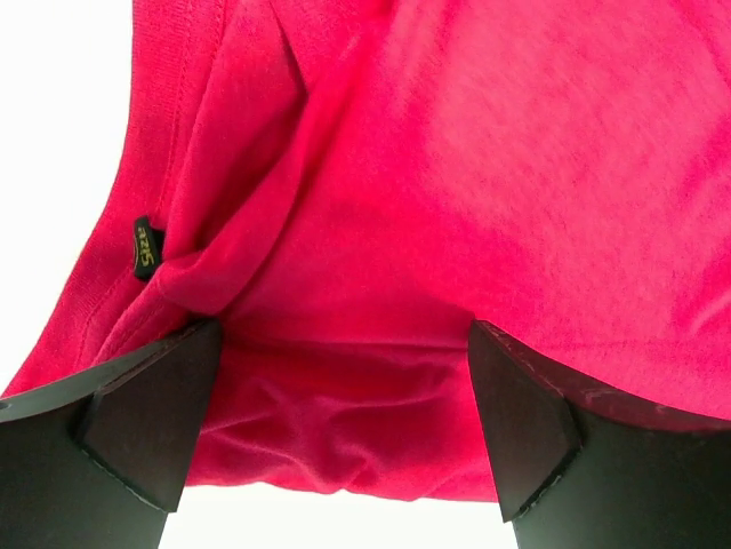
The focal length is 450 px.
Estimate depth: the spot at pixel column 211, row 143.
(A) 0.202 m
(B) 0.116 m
(B) 0.116 m
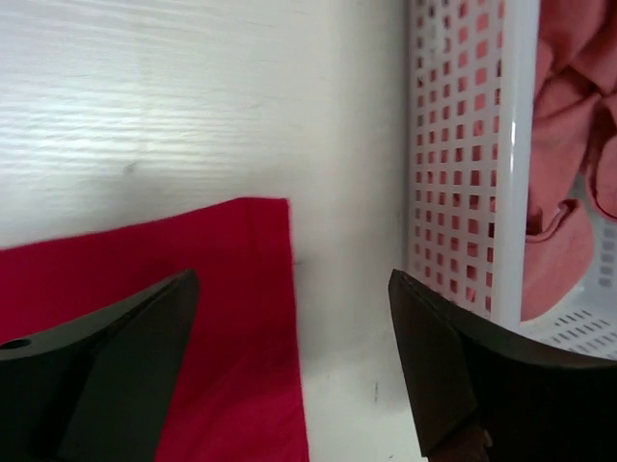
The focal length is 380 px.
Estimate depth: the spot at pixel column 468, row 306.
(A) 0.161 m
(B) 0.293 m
(A) 0.161 m
